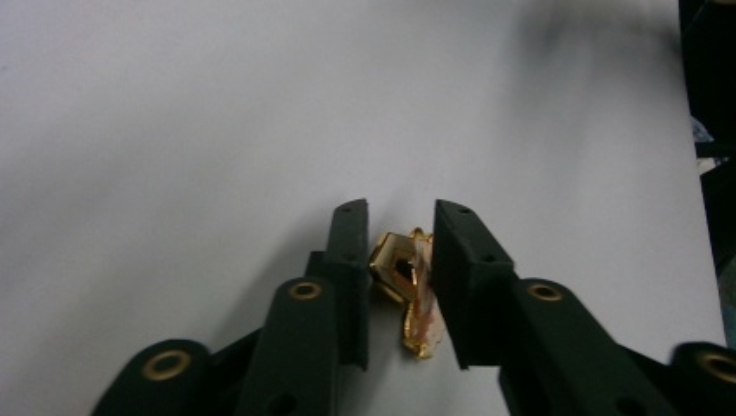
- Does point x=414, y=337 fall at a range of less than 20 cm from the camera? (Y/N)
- Y
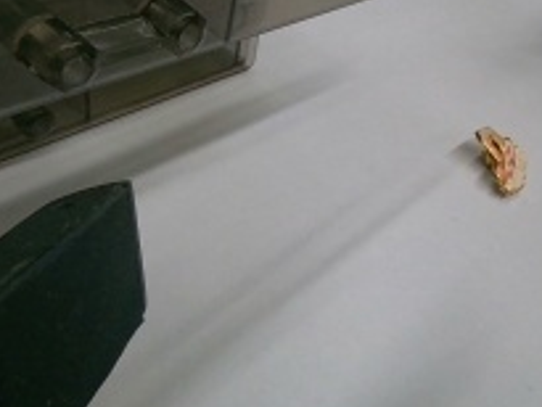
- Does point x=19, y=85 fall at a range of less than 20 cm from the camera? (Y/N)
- Y
